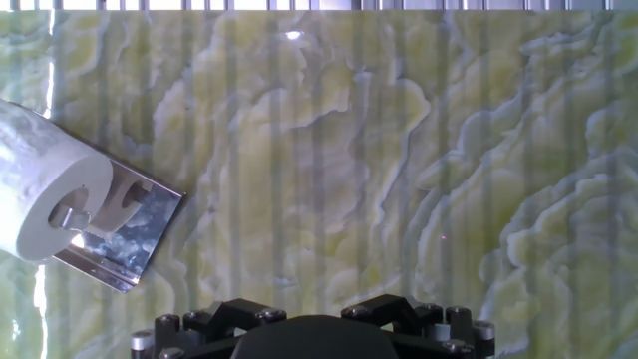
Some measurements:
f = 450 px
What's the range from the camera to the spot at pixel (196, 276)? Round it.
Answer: 42cm
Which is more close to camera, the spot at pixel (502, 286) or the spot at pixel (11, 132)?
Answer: the spot at pixel (11, 132)
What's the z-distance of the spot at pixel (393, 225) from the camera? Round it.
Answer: 42cm
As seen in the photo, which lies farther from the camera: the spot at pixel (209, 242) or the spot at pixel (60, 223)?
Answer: the spot at pixel (209, 242)
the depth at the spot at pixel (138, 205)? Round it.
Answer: 41cm
